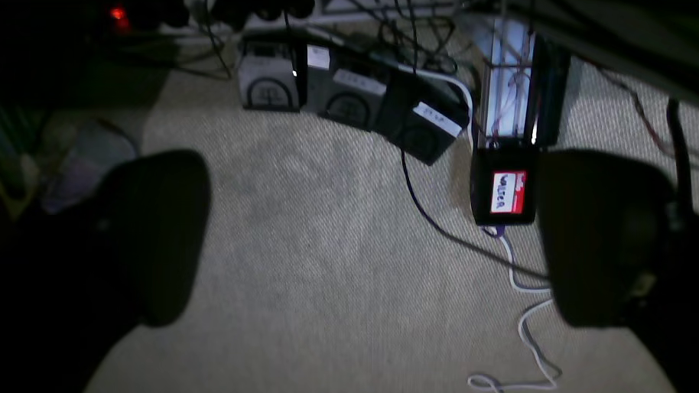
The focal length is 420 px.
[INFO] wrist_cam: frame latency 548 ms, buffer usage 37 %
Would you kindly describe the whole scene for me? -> Two dark gripper fingers frame a dimly lit, greyish textured surface. Along the top are several dark, box-like items, some with pale labels, among a tangle of cables. To the right, a black device with a red-and-white label sits by a pale cable that winds down the surface.
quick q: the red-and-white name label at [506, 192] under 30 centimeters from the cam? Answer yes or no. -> no
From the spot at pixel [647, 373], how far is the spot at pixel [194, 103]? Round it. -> 116 centimeters
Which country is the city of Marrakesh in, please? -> Morocco
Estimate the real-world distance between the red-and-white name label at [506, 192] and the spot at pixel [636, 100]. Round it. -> 29 centimeters
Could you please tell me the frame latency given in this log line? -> The frame latency is 548 ms.
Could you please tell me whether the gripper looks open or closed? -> It looks open.
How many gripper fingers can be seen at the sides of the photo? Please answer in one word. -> Two
